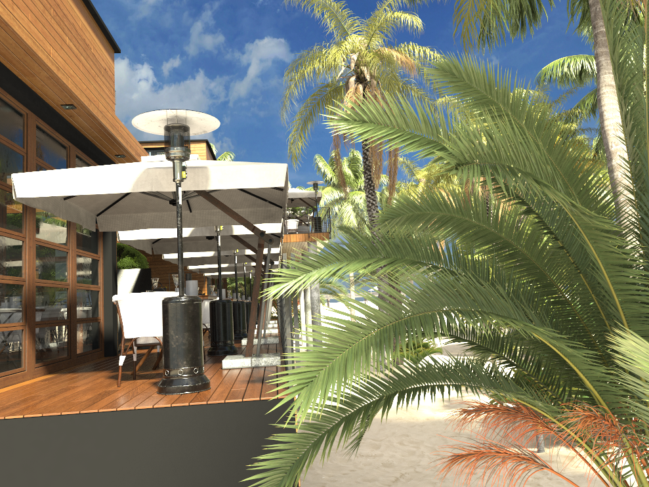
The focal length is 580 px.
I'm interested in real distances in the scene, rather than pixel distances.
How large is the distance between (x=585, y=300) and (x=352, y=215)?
45.6 meters

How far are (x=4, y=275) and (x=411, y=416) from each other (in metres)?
8.58

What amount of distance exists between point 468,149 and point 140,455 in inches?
116

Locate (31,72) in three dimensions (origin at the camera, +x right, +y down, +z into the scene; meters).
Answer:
(-2.83, -1.65, 5.59)

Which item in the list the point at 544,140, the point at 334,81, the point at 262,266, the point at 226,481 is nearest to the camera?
the point at 226,481

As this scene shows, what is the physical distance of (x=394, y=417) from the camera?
11.8 metres

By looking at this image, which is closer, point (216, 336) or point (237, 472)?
point (237, 472)

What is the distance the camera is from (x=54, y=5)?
6.71 meters

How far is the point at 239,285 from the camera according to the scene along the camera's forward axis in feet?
125

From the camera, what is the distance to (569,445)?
13.7ft

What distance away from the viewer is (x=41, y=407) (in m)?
4.10

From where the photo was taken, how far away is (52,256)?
680 cm

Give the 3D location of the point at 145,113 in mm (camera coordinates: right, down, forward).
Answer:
(-1389, -1005, 4493)

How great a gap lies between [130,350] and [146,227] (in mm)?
3115

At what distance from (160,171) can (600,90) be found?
348 inches

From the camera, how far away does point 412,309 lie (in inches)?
116

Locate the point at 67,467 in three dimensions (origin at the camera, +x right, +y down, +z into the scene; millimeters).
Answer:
(-1662, 1451, 3809)

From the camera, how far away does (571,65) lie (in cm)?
2570

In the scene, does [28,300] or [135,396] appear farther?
[28,300]

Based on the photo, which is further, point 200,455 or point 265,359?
point 265,359

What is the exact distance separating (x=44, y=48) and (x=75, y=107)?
1263mm

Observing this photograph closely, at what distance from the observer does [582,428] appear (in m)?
3.50

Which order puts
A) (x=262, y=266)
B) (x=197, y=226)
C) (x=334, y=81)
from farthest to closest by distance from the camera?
(x=334, y=81)
(x=262, y=266)
(x=197, y=226)
